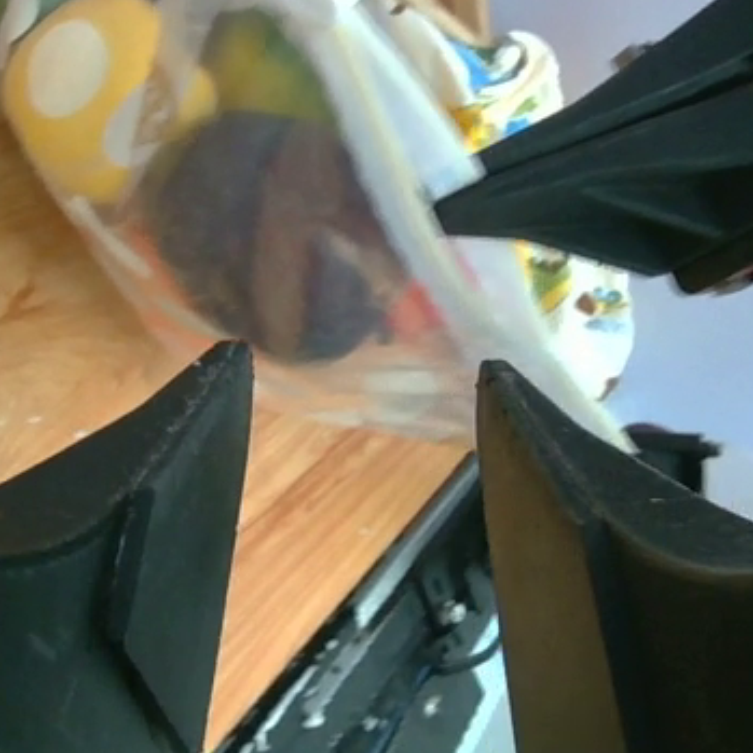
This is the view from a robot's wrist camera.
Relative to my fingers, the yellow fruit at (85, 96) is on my left.
